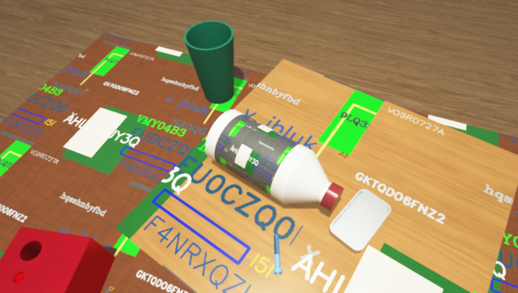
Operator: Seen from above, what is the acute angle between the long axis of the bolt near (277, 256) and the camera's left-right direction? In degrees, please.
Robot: 89
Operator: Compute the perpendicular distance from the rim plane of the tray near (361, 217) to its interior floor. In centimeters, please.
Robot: 0.8
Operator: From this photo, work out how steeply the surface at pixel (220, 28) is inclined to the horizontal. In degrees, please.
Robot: 85
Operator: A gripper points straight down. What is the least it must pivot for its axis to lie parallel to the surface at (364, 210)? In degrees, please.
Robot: 90
